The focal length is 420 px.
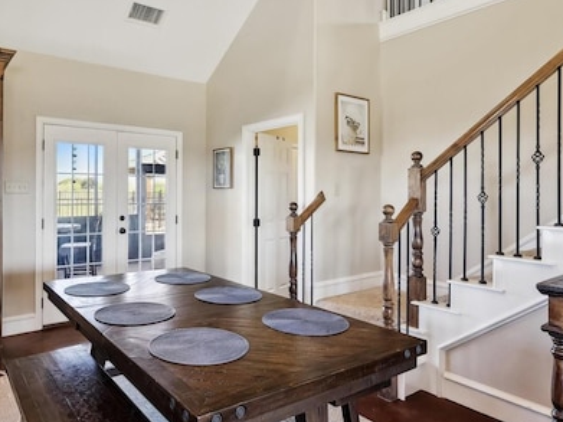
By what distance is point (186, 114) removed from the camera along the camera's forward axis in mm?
4817

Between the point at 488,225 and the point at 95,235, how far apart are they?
143 inches

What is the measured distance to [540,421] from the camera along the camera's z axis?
8.56 ft

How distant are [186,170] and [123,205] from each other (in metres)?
0.89

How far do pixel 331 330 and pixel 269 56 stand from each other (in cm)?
313

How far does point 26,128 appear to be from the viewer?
3617 mm

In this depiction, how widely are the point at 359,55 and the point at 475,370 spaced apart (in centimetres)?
284

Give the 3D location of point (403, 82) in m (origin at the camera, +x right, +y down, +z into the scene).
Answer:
(1.16, -1.26, 4.29)

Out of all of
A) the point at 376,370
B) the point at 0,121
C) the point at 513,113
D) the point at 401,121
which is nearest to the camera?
the point at 376,370

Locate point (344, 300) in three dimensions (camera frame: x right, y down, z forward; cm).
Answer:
(50, 74, 373)

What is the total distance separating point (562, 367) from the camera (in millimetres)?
2167

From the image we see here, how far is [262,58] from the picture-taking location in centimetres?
424

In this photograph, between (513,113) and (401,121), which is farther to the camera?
(401,121)

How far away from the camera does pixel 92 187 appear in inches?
160

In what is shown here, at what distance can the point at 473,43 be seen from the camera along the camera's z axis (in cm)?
386

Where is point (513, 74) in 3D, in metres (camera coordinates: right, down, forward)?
(1.84, -1.12, 3.70)

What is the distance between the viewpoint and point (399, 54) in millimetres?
4311

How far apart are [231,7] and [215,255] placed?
2738 mm

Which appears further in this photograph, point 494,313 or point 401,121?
point 401,121

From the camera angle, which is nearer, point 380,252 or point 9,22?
point 9,22

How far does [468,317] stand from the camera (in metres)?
2.76

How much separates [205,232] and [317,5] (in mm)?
2755

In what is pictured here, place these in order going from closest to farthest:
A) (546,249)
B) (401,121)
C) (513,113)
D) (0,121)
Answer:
(546,249) < (0,121) < (513,113) < (401,121)
